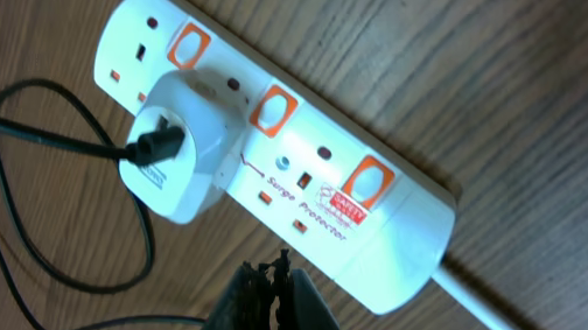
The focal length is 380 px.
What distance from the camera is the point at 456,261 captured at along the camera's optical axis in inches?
7.59

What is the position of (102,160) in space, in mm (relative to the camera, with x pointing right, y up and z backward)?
(-138, 3, -267)

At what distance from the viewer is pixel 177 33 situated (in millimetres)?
185

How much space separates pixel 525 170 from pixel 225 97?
13.6cm

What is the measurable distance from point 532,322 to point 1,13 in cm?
38.3

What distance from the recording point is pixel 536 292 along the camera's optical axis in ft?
0.602

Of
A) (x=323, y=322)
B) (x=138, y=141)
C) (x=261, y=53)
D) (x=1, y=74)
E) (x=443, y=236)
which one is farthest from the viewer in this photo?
(x=1, y=74)

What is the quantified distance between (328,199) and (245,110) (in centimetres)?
5.8

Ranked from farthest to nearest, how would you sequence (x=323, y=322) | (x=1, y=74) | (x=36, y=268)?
(x=36, y=268) → (x=1, y=74) → (x=323, y=322)

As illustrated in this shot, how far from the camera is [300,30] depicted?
0.185m

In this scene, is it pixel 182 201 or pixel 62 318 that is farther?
pixel 62 318

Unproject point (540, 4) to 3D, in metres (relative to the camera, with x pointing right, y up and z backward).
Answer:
(0.096, 0.063, -0.147)

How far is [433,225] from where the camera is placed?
0.167 metres

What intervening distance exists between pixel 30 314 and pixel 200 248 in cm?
24.4

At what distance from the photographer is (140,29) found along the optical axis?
0.189 metres

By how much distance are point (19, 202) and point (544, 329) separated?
389 mm

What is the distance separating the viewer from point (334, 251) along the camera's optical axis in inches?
7.42

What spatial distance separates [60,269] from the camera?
0.330 m

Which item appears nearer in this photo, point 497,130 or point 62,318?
point 497,130

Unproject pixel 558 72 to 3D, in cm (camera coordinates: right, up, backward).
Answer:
(10.6, 3.7, -15.3)

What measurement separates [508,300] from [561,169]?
0.228ft

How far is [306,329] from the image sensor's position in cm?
6.4

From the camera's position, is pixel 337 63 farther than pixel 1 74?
No
